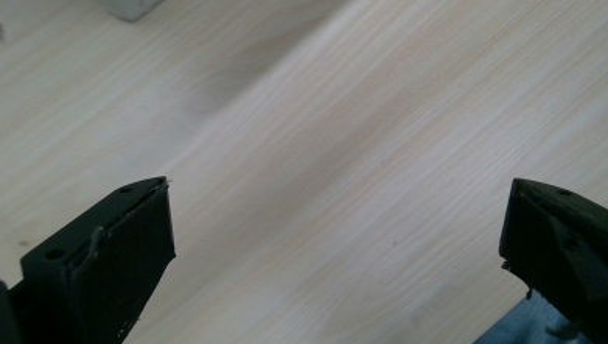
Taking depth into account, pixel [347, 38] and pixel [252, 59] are 0.069 m apart.
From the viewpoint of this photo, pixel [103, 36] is 0.241 m away.
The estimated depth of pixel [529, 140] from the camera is 0.236 m.
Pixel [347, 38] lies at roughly 0.241 m from the camera.
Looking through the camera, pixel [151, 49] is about 0.240 m away.
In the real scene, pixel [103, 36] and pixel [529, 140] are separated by 0.313 m, point to point.
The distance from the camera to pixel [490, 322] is 0.229 m.
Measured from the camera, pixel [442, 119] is 0.238 m away.
